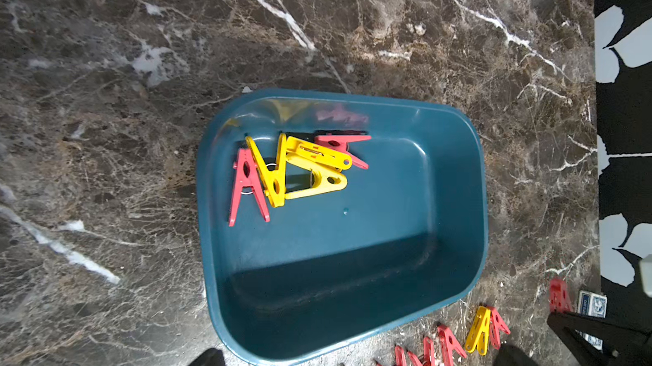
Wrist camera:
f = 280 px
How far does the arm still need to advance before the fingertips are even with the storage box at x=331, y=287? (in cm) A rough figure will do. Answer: 13
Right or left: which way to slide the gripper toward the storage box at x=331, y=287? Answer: left
